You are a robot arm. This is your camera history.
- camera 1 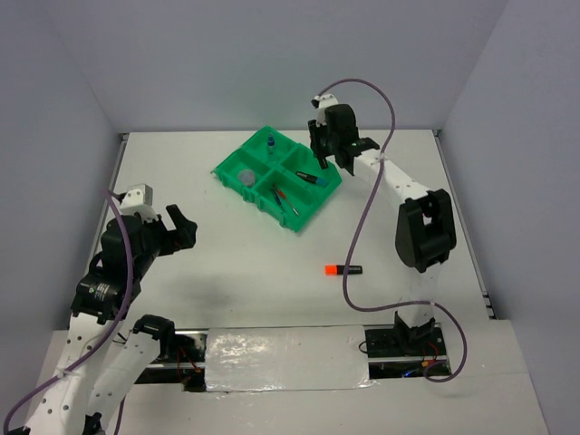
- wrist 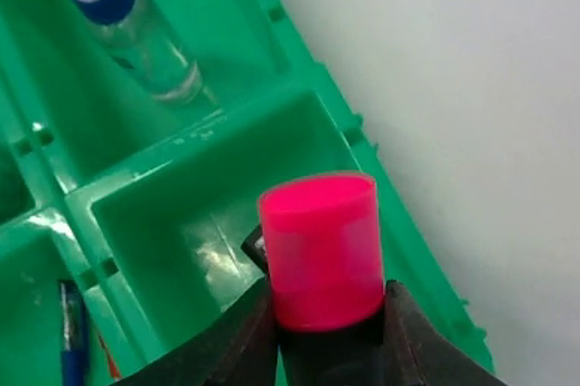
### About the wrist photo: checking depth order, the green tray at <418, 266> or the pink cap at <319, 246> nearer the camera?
pink cap

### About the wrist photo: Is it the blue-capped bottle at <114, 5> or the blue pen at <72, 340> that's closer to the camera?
blue-capped bottle

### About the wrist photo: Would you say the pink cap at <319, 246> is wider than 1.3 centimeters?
yes

